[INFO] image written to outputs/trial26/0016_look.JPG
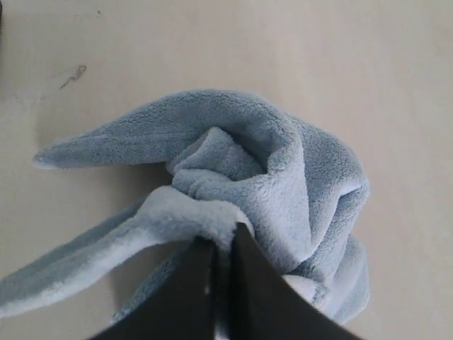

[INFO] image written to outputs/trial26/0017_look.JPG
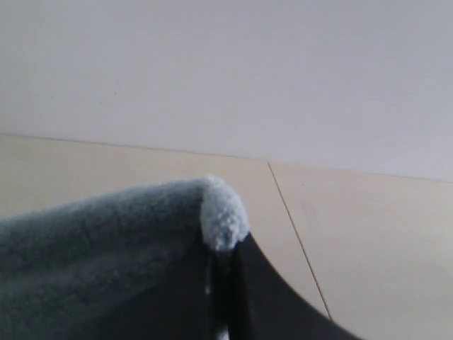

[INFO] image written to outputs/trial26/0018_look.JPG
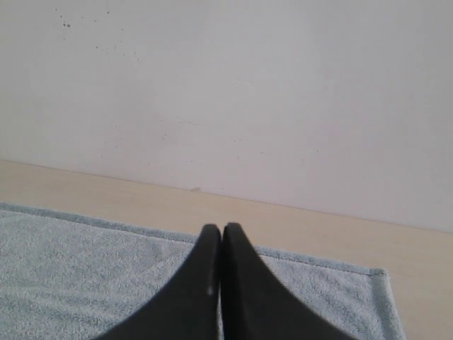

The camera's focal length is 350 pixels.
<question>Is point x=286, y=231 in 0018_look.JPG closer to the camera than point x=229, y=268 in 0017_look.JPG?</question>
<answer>No.</answer>
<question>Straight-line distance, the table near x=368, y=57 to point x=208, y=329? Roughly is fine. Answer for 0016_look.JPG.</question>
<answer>20 in.</answer>
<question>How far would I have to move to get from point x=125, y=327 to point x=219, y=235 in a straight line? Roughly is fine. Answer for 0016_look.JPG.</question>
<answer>2 in.</answer>
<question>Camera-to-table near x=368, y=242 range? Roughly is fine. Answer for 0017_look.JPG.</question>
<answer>27 in.</answer>
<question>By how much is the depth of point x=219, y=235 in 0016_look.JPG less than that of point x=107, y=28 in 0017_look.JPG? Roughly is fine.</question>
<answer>18 in.</answer>
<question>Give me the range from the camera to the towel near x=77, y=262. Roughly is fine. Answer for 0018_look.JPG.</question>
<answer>19 in.</answer>
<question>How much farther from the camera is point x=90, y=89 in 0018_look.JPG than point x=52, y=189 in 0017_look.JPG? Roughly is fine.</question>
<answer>5 in.</answer>
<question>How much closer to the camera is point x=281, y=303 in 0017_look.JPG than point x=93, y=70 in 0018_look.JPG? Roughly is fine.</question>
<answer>25 in.</answer>
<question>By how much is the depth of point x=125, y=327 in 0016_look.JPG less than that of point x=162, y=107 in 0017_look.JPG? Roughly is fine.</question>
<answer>24 in.</answer>
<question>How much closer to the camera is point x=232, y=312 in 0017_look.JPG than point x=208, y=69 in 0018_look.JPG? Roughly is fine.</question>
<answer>22 in.</answer>
